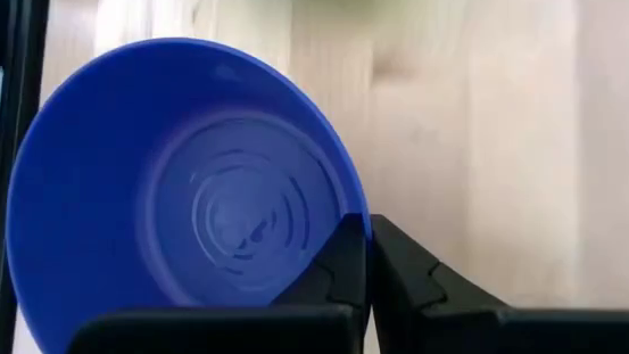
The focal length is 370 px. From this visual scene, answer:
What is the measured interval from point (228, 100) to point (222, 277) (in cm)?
6.5

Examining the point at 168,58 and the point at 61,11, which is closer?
the point at 168,58

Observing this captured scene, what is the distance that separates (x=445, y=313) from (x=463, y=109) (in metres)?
0.132

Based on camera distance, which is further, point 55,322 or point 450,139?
point 450,139

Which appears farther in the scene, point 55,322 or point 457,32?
point 457,32

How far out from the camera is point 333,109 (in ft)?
0.609

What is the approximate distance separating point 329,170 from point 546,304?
110 millimetres

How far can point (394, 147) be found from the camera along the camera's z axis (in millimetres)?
174

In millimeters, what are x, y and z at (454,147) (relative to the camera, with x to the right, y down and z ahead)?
(64, -14, 166)

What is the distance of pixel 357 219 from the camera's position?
99 mm

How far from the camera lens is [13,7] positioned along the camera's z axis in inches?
9.93

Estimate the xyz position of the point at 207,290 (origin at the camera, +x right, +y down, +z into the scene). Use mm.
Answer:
(-40, 43, 141)

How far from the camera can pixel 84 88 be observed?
0.367 ft

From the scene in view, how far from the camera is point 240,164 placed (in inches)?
5.38

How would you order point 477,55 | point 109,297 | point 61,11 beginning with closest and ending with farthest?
point 109,297
point 477,55
point 61,11

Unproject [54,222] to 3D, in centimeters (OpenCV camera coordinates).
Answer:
(-8.4, 1.5, 12.3)

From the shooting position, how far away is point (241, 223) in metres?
0.139

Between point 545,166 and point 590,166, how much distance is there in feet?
0.057

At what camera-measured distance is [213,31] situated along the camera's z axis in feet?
0.695

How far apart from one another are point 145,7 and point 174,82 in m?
0.145

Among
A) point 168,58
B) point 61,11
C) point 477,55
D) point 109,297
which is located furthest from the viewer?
point 61,11

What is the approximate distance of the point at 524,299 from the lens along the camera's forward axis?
5.98 inches

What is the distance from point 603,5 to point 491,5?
1.79 inches
